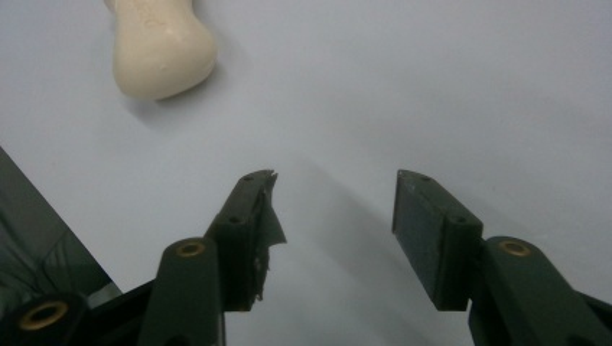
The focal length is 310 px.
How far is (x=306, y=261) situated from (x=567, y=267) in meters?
0.100

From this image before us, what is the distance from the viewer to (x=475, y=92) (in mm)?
150

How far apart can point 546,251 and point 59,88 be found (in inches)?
10.05

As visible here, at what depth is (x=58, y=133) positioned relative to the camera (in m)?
0.168

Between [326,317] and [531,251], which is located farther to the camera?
[326,317]

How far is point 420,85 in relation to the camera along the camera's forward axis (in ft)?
0.507

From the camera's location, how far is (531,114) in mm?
143

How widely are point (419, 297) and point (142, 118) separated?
157 mm

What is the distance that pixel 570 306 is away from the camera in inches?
2.01

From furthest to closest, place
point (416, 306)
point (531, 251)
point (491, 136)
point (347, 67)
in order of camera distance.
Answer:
1. point (347, 67)
2. point (491, 136)
3. point (416, 306)
4. point (531, 251)

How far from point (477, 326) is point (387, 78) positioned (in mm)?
122

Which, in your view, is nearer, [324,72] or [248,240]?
[248,240]

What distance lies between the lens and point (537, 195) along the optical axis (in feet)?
0.423

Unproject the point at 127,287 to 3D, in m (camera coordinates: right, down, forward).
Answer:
(-0.071, 0.046, 0.124)

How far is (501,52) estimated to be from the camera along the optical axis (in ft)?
0.514

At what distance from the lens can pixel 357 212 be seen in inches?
5.28

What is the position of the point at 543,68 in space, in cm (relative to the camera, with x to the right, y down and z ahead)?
(11.5, -5.1, 15.1)

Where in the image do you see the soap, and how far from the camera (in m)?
[159,49], 0.141 m
